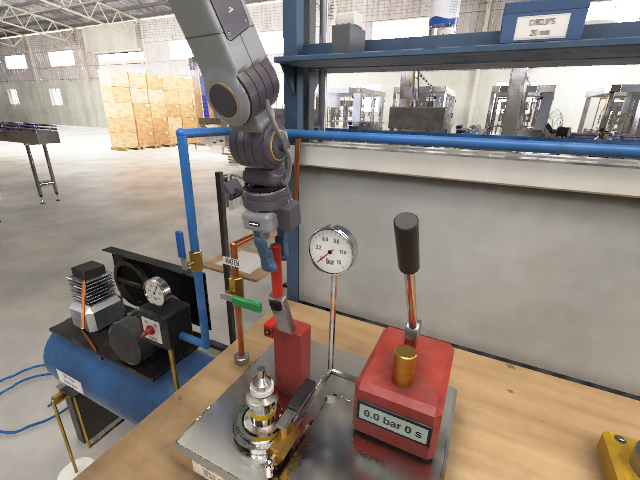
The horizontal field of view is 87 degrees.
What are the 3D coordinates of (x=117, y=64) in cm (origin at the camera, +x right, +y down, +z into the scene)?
(-2091.2, -1812.4, 3492.7)

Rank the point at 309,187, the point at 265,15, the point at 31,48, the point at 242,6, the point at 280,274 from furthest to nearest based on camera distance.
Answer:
the point at 31,48
the point at 265,15
the point at 309,187
the point at 280,274
the point at 242,6

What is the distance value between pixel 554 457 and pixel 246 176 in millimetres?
712

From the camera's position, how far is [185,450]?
1.824ft

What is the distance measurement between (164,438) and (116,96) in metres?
13.55

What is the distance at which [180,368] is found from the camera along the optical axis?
118.4cm

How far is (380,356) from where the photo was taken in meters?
0.61

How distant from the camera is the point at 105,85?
11188 millimetres

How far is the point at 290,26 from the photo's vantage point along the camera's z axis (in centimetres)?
81.2

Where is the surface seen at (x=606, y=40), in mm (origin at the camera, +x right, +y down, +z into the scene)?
(445, -310, 525)

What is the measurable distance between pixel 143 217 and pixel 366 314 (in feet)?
15.01

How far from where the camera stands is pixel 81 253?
3510 mm

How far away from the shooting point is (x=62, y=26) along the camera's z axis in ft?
77.42

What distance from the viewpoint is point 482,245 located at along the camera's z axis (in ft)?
2.56

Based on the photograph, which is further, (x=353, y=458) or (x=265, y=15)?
(x=265, y=15)

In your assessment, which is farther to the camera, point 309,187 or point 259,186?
point 309,187

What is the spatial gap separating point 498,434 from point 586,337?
0.31 meters

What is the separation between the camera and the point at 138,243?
149.71 inches

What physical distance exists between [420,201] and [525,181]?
0.717ft

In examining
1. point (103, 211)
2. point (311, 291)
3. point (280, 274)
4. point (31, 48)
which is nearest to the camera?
point (280, 274)

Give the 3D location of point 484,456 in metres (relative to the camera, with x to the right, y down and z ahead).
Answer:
(0.291, 0.383, 0.598)

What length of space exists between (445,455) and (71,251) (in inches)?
162.15

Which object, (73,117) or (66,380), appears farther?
(73,117)
